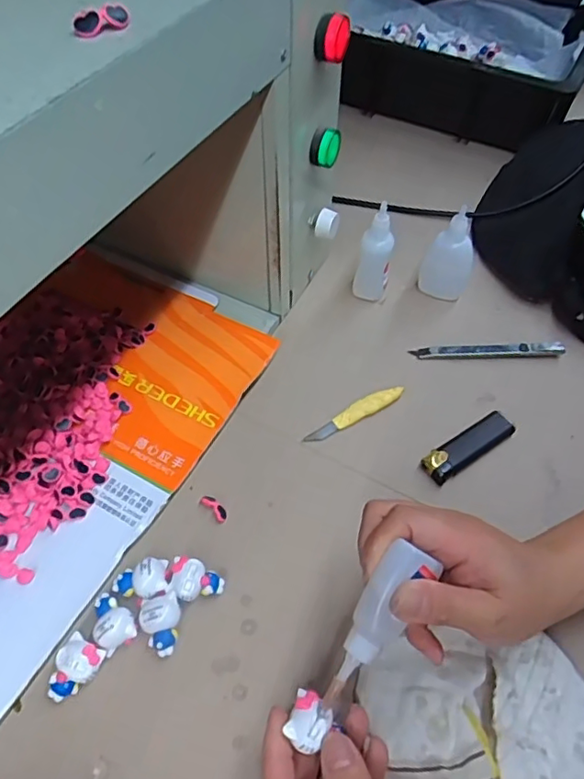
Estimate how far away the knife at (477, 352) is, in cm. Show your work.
Edge pixels: (409, 353), (565, 349)
Physical size across the line of sight ≈ 13.5 cm
Size in pixels = √((565 - 409)² + (353 - 349)²) = 156 px
Focal length ≈ 580 px
Depth = focal length · physical size / size in pixels = 580 · 13.5 / 156 = 50.2 cm
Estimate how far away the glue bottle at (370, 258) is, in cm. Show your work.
Edge pixels: (385, 202), (365, 301)
Physical size across the line of sight ≈ 9.1 cm
Size in pixels = √((385 - 365)² + (301 - 202)²) = 101 px
Depth = focal length · physical size / size in pixels = 580 · 9.1 / 101 = 52.3 cm
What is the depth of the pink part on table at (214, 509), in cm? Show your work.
Edge pixels: (202, 496), (225, 520)
Physical size across the line of sight ≈ 2.4 cm
Size in pixels = √((225 - 202)² + (520 - 496)²) = 33 px
Depth = focal length · physical size / size in pixels = 580 · 2.4 / 33 = 42.2 cm
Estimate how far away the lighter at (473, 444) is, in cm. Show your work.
Edge pixels: (426, 474), (505, 418)
Physical size across the line of sight ≈ 7.4 cm
Size in pixels = √((505 - 426)² + (474 - 418)²) = 97 px
Depth = focal length · physical size / size in pixels = 580 · 7.4 / 97 = 44.2 cm
